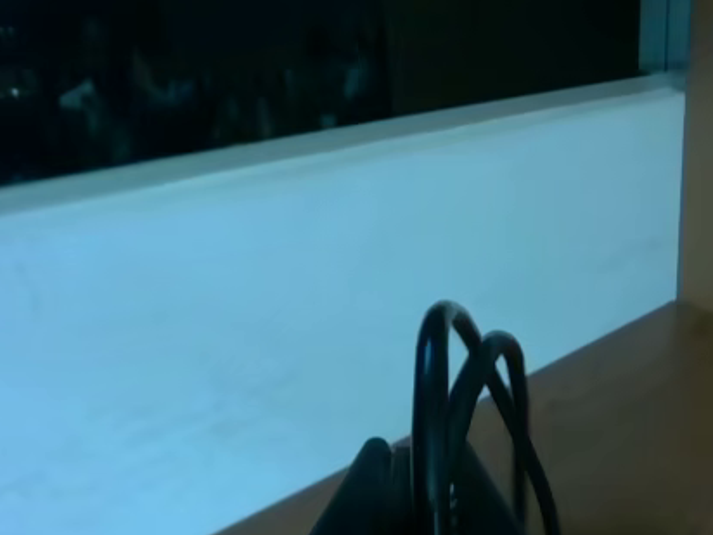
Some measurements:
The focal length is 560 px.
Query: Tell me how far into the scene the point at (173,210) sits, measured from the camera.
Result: roughly 50.9 centimeters
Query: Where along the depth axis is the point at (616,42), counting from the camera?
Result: roughly 82.7 centimeters
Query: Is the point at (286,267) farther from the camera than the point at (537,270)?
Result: no
